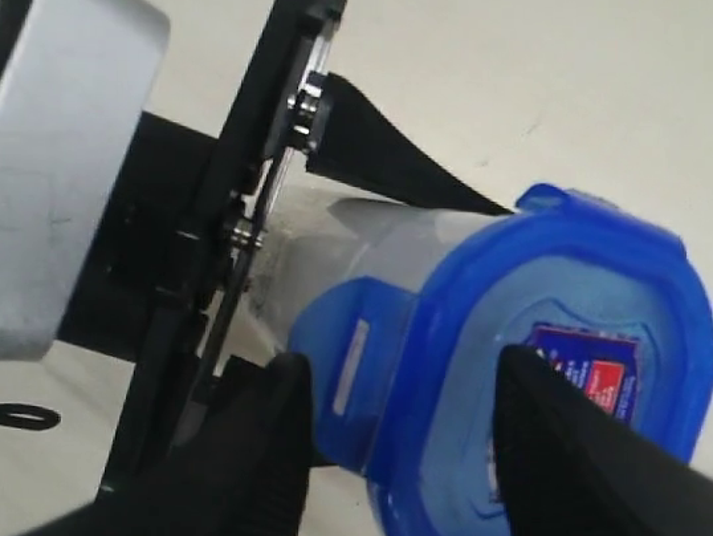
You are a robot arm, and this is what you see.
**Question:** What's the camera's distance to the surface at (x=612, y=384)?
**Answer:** approx. 13.2 cm

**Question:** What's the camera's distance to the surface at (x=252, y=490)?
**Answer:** approx. 7.8 cm

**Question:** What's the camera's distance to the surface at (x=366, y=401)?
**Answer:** approx. 11.8 cm

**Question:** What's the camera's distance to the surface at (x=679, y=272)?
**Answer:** approx. 12.8 cm

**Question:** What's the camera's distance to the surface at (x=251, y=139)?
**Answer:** approx. 13.8 cm

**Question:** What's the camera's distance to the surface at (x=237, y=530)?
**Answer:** approx. 7.1 cm

